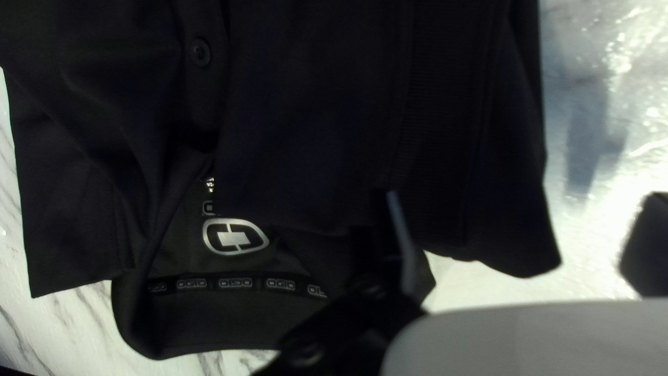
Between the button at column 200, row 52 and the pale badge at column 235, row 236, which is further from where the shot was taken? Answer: The pale badge is farther.
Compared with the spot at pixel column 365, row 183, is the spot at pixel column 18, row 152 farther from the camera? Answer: yes
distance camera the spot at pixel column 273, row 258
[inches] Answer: The spot at pixel column 273, row 258 sits about 9.1 inches away.
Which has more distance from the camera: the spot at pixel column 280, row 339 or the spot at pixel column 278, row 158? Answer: the spot at pixel column 280, row 339
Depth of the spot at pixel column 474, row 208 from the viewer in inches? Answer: Roughly 5.8 inches.
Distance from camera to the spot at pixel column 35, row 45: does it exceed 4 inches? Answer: yes
